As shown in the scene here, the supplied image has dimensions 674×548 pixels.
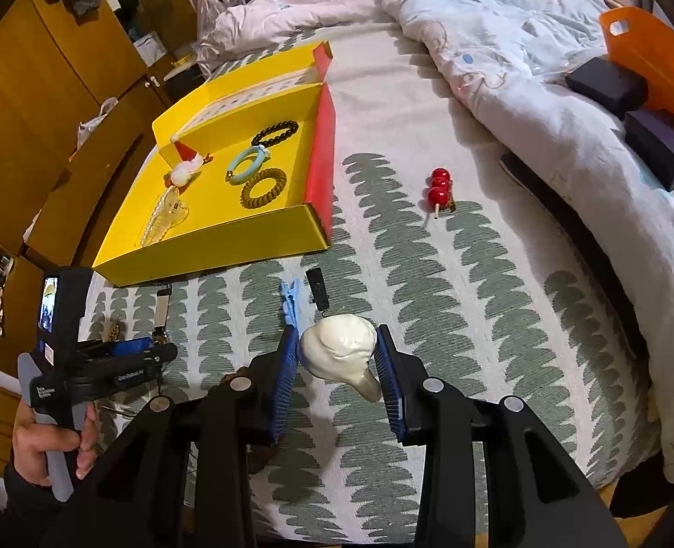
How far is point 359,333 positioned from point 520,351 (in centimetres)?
14.3

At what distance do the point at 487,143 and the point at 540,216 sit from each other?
113mm

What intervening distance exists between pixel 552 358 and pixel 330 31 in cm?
90.7

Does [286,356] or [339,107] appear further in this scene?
[339,107]

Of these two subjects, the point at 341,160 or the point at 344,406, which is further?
the point at 341,160

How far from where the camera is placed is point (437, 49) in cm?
31.5

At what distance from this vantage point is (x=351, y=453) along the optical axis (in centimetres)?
16.6

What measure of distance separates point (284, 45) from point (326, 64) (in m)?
0.434

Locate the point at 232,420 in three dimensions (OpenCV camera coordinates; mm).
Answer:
(-28, 40, 63)

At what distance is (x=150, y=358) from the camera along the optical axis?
0.190 meters

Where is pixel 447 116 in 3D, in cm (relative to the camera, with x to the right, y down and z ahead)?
(14.5, -20.3, 29.6)

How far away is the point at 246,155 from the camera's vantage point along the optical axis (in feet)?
1.103

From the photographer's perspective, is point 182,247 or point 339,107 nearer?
point 182,247

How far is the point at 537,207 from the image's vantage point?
0.223 meters

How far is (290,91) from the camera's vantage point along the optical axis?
0.335 metres

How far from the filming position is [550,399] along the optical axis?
0.140 m

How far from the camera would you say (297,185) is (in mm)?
285

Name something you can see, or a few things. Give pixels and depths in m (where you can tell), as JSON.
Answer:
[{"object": "small black clip", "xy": [318, 285], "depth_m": 0.226}, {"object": "watch strap", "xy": [162, 308], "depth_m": 0.280}, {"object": "orange bin", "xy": [647, 53]}, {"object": "red bead stick", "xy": [440, 188], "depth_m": 0.222}, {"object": "cream shell-shaped hair clip", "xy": [339, 352], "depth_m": 0.106}, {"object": "yellow box", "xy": [215, 240], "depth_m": 0.223}]
